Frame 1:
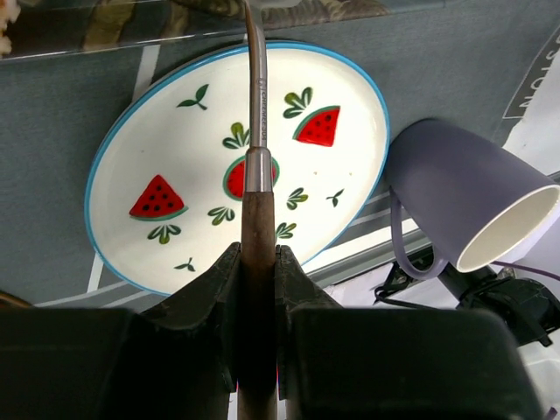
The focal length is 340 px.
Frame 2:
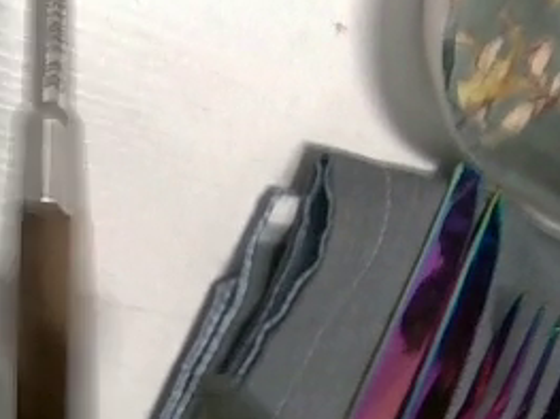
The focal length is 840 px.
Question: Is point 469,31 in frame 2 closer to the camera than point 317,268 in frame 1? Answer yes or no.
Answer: Yes

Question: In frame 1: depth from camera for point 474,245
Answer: About 26.6 centimetres

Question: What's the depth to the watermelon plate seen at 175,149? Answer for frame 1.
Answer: About 19.2 centimetres

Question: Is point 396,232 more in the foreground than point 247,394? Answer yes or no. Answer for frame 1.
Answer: No

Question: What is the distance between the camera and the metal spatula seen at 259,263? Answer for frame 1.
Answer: About 11.6 centimetres

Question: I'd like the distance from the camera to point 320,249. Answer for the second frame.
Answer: About 20.3 centimetres

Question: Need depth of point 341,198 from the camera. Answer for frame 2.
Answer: About 20.1 centimetres

